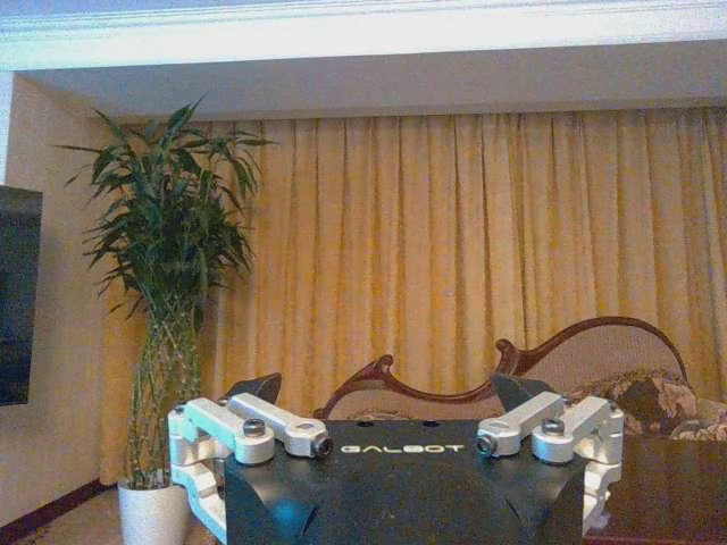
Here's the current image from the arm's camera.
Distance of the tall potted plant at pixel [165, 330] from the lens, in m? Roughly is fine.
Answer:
2.1
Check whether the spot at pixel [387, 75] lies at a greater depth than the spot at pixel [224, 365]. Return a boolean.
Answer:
false
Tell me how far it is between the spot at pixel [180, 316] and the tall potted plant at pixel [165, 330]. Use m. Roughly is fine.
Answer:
0.1
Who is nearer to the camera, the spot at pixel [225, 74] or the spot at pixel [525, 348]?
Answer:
spot at pixel [225, 74]
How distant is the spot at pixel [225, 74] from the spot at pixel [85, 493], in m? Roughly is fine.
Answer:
2.5
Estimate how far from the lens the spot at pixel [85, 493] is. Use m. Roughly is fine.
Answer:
2.6
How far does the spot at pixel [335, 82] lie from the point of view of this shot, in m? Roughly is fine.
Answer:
2.3
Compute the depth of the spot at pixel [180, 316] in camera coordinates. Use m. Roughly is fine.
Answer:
2.1
